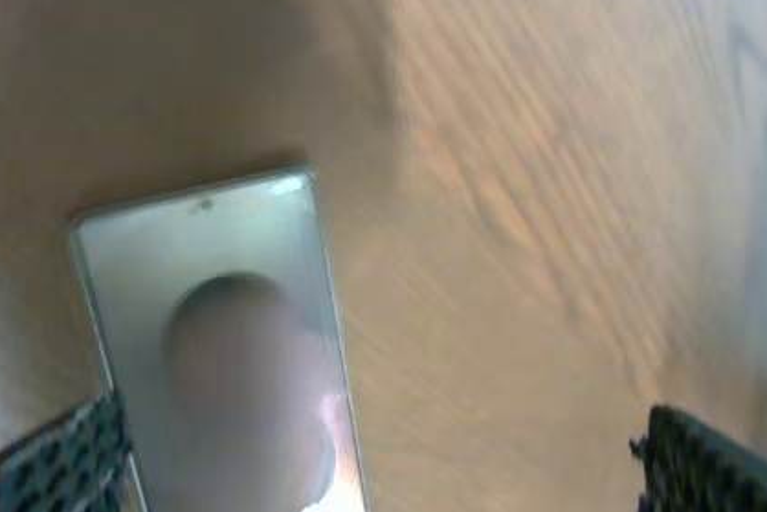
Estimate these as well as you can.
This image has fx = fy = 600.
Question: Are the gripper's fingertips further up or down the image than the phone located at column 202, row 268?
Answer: The gripper's fingertips are further down in the image.

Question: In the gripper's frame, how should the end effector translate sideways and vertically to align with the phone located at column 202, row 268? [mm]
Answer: Move 59 millimetres to the left and 20 millimetres down.

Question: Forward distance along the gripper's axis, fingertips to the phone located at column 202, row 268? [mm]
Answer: Still 88 millimetres.

